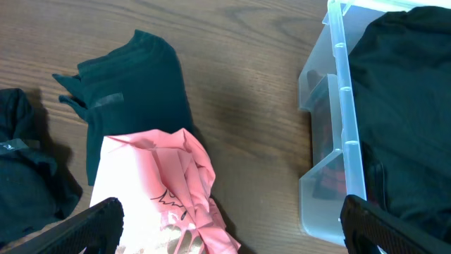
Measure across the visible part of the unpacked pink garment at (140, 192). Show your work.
True size ≈ 11.5 cm
Opposite edges: (92, 193), (210, 191)
Size in pixels = √((210 - 92)² + (193 - 191)²) = 118 px
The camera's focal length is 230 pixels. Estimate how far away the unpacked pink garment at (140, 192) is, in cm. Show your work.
Distance from the camera = focal length · true size / size in pixels = 230 · 11.5 / 118 = 22.4 cm
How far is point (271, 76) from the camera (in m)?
0.36
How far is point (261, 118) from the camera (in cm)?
32.8
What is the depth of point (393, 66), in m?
0.23
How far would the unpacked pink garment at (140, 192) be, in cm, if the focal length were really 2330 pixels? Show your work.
Distance from the camera = focal length · true size / size in pixels = 2330 · 11.5 / 118 = 227.1 cm
